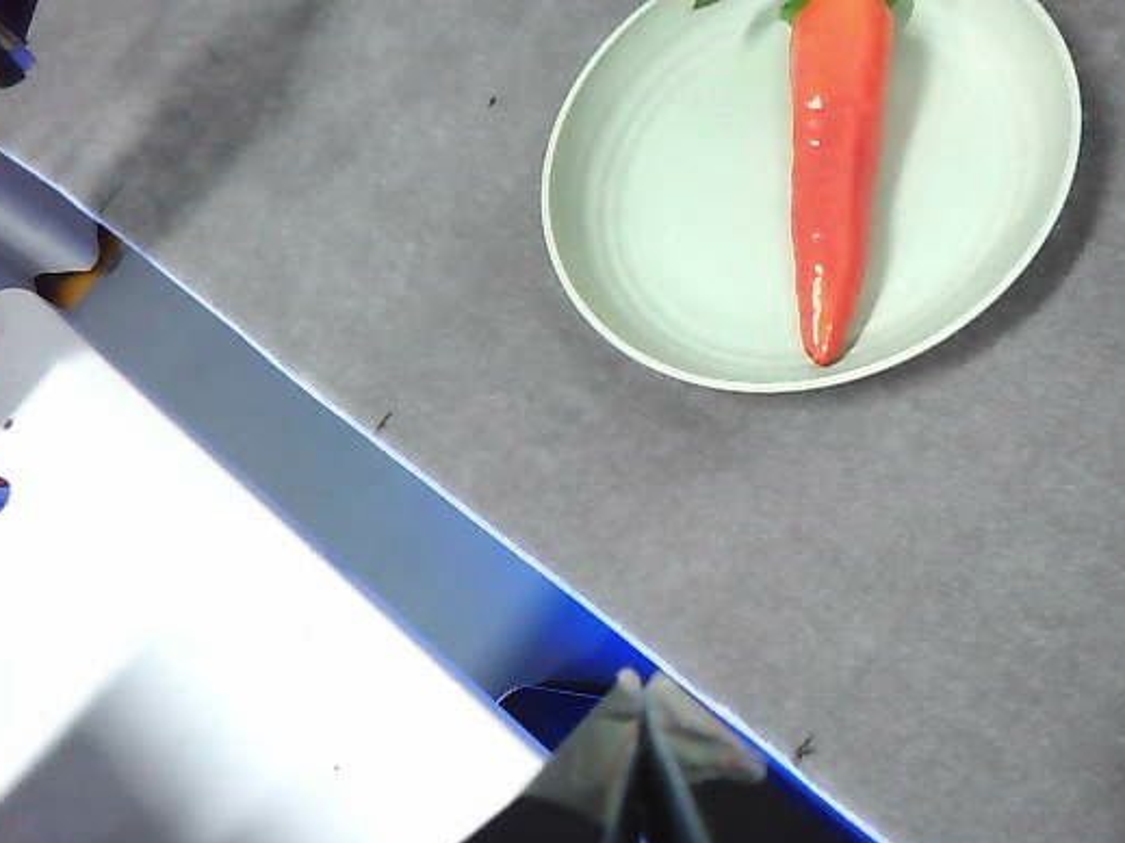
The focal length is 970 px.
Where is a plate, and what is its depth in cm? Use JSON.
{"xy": [673, 196], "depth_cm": 40.1}
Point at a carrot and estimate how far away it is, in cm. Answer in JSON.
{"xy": [839, 163], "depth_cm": 34.9}
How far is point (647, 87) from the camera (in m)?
0.41
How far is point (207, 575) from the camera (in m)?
0.44
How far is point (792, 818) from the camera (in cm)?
9.3
